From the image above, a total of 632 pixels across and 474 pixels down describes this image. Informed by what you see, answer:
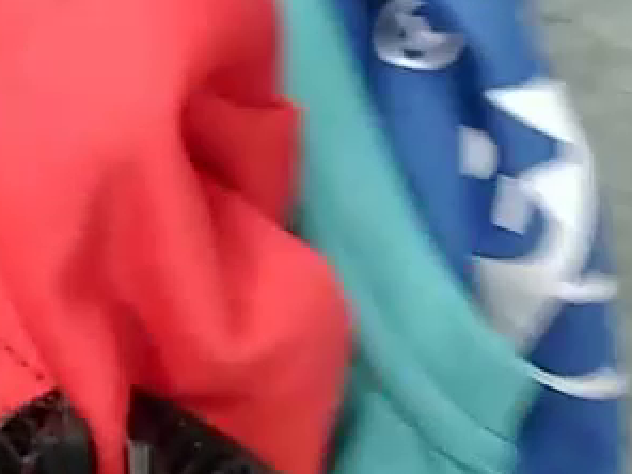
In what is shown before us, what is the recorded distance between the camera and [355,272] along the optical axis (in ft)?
0.58

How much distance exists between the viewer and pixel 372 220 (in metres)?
0.18

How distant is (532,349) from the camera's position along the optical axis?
0.18 meters

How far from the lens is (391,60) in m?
0.18

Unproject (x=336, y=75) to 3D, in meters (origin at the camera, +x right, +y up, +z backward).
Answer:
(0.003, 0.029, -0.178)

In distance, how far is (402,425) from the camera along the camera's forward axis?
0.18 metres

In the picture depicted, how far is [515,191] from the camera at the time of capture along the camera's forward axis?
0.584 ft

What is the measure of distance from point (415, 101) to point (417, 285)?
0.03m

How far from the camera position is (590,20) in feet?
0.72

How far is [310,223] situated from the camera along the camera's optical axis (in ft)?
0.58

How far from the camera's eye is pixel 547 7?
0.719ft

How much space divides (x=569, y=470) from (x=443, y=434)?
2.3 cm

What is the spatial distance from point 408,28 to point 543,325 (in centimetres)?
5.8

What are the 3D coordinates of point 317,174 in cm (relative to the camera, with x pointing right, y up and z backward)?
(0.0, 1.1, -17.6)

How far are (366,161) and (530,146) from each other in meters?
0.03

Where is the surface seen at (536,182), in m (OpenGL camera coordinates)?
(0.037, 0.009, -0.177)
